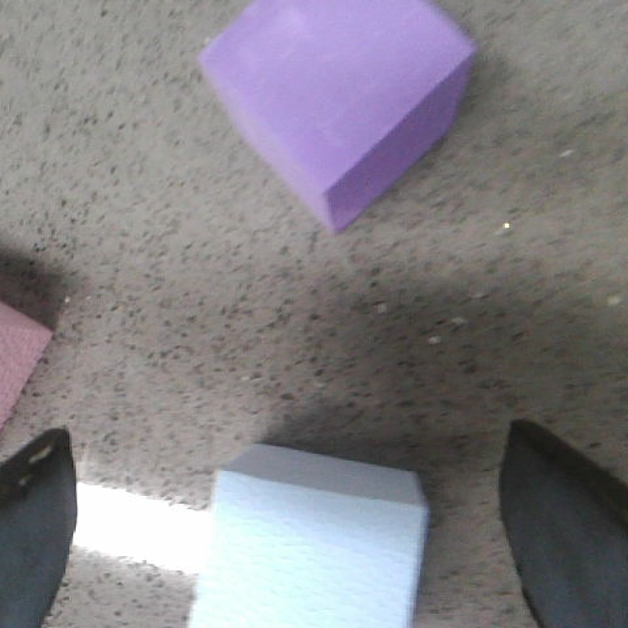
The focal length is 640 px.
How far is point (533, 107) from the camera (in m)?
0.245
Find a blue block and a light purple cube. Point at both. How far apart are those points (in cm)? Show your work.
Blue block: at (317, 543), depth ≈ 17.7 cm
Light purple cube: at (340, 90), depth ≈ 19.2 cm
Difference in the image plane ≈ 12.9 cm
Depth difference = 19.2 - 17.7 = 1.5 cm
Straight-line distance = sqrt(difference in the image plane^2 + depth difference^2) = sqrt(12.9^2 + 1.5^2) = 13.0 cm
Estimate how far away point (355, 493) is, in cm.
18.1
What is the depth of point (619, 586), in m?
0.081
